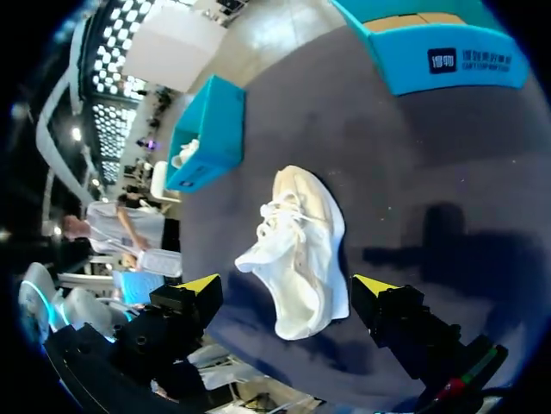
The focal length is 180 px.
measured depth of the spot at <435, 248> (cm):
19.2
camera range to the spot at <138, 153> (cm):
459.3
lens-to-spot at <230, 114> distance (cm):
46.6
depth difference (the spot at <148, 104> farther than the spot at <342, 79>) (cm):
394.3
